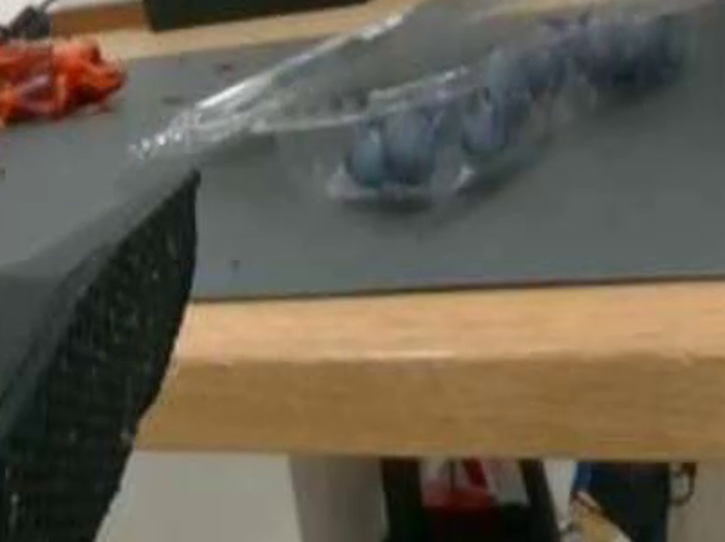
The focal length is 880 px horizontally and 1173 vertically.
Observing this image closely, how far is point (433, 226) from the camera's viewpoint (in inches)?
10.94

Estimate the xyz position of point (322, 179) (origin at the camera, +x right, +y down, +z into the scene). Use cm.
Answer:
(-1.3, -2.4, 31.3)

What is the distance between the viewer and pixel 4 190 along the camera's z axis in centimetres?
43.2

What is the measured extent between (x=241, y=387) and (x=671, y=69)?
247 mm

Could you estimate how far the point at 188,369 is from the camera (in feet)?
0.79

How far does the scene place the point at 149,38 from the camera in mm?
827

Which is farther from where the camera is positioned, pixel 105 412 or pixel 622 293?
pixel 622 293

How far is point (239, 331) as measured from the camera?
0.809 feet

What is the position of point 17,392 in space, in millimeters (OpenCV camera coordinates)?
(-32, 8, 90)

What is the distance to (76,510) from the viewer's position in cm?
10.0

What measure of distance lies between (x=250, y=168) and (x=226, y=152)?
3.4 cm

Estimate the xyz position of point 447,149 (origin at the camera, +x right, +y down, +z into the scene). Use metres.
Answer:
(0.029, -0.031, 0.292)

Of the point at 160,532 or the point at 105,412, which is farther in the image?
the point at 160,532

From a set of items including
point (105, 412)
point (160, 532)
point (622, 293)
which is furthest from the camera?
point (160, 532)

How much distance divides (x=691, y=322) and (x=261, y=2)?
27.01 inches

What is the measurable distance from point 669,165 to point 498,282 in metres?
0.09

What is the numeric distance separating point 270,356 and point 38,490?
13.8 centimetres

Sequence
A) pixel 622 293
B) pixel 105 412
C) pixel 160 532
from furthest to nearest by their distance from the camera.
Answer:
pixel 160 532, pixel 622 293, pixel 105 412

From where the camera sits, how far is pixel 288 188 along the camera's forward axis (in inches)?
13.31

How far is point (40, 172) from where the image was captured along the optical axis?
0.45 meters

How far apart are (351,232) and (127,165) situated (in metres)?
0.18

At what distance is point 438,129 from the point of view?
0.29 m
